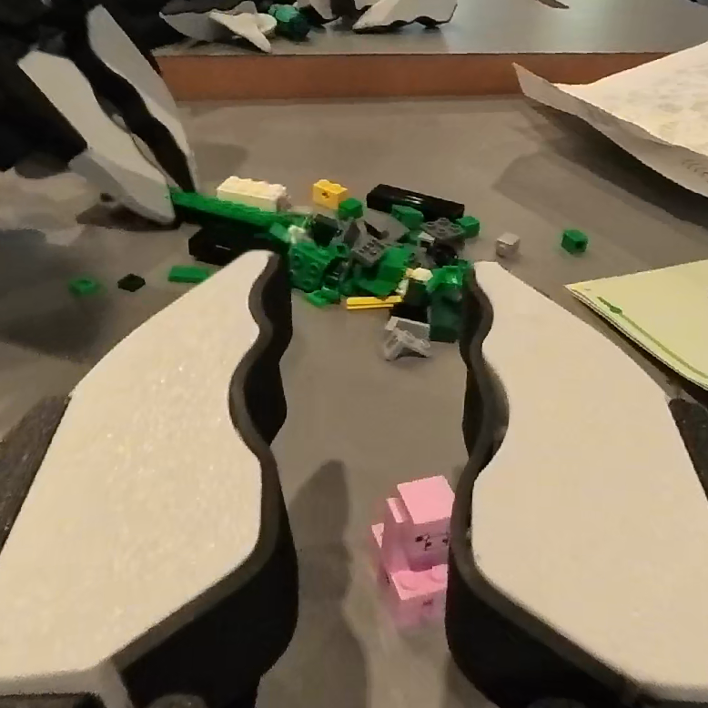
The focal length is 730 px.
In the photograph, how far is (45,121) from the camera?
11.44 inches

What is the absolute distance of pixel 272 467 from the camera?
8.4 centimetres

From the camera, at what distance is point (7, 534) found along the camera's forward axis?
7.7cm

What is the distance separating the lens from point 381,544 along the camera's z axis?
195 millimetres

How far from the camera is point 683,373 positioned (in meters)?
0.267

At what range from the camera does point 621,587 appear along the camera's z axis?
0.070 metres

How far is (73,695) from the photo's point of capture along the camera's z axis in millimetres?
63

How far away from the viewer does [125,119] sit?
1.147 feet

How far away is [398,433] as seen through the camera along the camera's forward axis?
249mm
